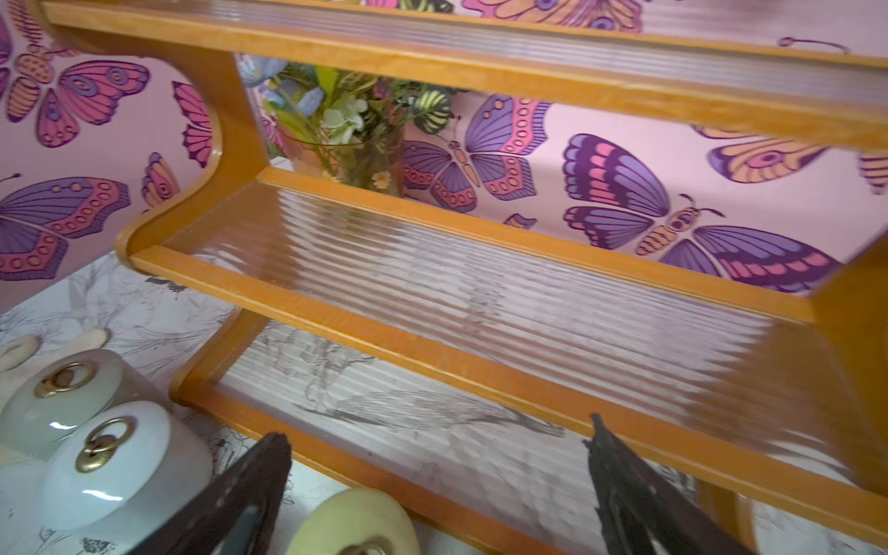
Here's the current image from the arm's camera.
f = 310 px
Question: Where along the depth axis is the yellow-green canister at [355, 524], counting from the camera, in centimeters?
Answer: 18.5

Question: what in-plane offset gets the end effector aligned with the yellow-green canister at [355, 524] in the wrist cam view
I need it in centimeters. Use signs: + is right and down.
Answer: -4.9, 11.9

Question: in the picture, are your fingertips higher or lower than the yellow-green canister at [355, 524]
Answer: higher

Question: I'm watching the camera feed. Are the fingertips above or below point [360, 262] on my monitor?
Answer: below

